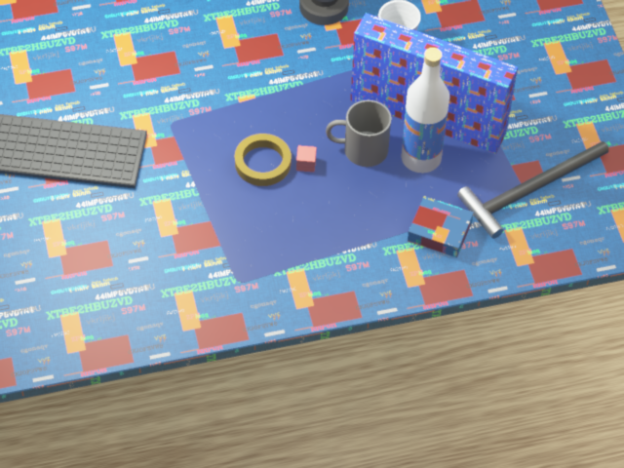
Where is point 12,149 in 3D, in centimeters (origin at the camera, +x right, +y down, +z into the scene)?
(-56.1, -15.8, 347.3)

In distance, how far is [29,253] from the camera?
11.033 ft

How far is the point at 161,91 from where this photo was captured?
3579 millimetres

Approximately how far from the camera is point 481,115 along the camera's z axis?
3.44 m

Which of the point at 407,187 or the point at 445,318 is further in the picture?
the point at 445,318

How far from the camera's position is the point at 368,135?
3.41 m

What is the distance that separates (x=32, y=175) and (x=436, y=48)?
78.3 cm

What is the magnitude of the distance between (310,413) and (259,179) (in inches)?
26.09

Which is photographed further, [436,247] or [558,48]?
[558,48]

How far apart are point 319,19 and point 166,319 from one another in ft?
2.42

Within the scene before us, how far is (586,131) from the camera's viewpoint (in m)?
3.54

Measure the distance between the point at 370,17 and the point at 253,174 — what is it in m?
0.36

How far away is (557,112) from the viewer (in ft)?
11.71

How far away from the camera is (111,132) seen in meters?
3.50

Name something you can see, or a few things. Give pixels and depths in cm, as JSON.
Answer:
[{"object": "cube", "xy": [306, 159], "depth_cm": 345.1}]

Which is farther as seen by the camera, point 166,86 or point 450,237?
point 166,86

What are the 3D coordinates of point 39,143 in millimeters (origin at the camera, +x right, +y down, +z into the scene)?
(-511, -169, 3481)

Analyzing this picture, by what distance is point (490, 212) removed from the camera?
134.34 inches
